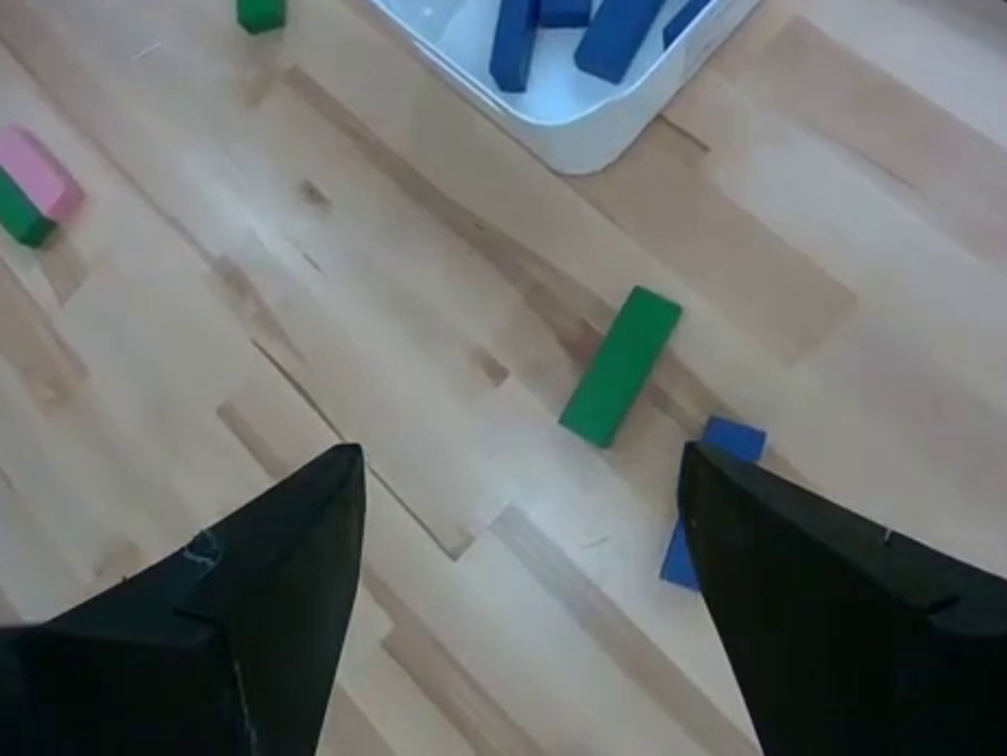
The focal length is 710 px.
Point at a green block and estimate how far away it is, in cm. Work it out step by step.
Pixel: (622, 364)
Opposite edges: (582, 438), (659, 297)
Size in the image = √((659 − 582)² + (438 − 297)²) = 161 px
Actual size ≈ 7.4 cm
Distance = focal length × actual size ÷ size in the image = 710 × 7.4 ÷ 161 = 32.6 cm
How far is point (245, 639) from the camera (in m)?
0.06
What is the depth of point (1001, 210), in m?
0.30
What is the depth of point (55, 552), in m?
0.42
